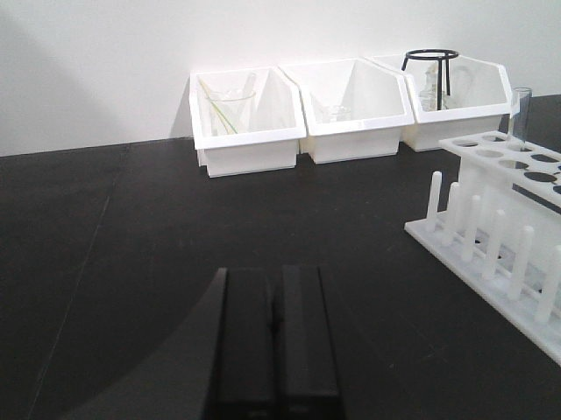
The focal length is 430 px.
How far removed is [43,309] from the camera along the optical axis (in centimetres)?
39.7

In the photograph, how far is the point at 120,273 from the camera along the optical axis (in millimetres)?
439

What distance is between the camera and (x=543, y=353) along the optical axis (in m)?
0.316

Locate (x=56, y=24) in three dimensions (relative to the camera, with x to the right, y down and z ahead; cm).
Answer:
(-35.2, -27.6, 71.4)

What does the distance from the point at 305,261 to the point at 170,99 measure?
482 millimetres

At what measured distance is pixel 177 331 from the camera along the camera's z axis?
0.087 m

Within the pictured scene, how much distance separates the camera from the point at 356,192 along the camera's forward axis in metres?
0.568

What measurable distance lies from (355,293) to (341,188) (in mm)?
215

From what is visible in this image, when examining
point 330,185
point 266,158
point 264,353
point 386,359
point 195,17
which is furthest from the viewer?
point 195,17

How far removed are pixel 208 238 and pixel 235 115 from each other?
263 mm

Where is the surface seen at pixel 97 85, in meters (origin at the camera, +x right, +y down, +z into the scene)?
(-0.304, -0.188, 0.763)

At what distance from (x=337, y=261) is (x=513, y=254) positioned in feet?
0.517

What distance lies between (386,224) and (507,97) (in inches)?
12.96

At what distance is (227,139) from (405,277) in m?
0.310

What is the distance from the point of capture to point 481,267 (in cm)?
39.8

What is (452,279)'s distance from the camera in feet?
1.306

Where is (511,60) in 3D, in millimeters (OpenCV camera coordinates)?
(482, -264, 874)

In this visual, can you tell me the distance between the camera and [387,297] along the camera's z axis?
0.382m

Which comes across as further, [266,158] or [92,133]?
[92,133]

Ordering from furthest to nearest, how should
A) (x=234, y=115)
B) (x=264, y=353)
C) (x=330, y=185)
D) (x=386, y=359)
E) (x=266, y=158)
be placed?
(x=234, y=115), (x=266, y=158), (x=330, y=185), (x=386, y=359), (x=264, y=353)

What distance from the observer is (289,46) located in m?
0.790

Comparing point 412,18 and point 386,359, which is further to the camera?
point 412,18

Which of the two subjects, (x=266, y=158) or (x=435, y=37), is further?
(x=435, y=37)
